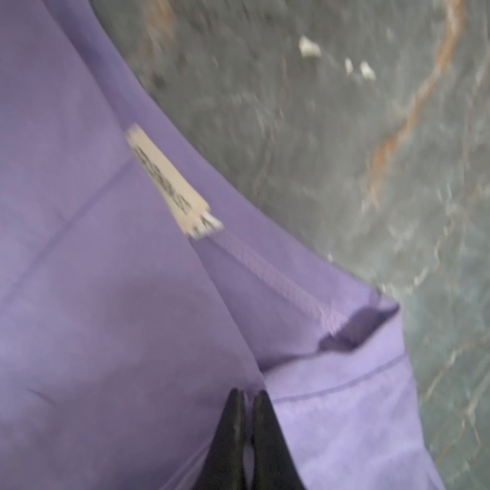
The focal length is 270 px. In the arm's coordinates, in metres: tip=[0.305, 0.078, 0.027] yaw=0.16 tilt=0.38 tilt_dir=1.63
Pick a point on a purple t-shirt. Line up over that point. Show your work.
Purple t-shirt: at (9, 312)
Spot straight below the gripper: (245, 378)
Gap right in the picture ≈ -0.086 m
Gap up in the picture ≈ 0.027 m
Picture right, in the arm's axes = (cos(yaw), sin(yaw)) = (cos(0.16), sin(0.16)) = (0.987, 0.159)
Picture up, in the arm's axes = (-sin(yaw), cos(yaw)) = (-0.159, 0.987)
Move = gap right × picture right + gap up × picture up = -0.086 × (0.987, 0.159) + 0.027 × (-0.159, 0.987) = (-0.089, 0.013) m
Goal = tip + move = (0.305, 0.078) + (-0.089, 0.013) = (0.216, 0.091) m
Length of the move = √((-0.089)² + 0.013²) = 0.090 m
Already lined up (within 0.02 m)? 0.090 ≥ 0.02, so no
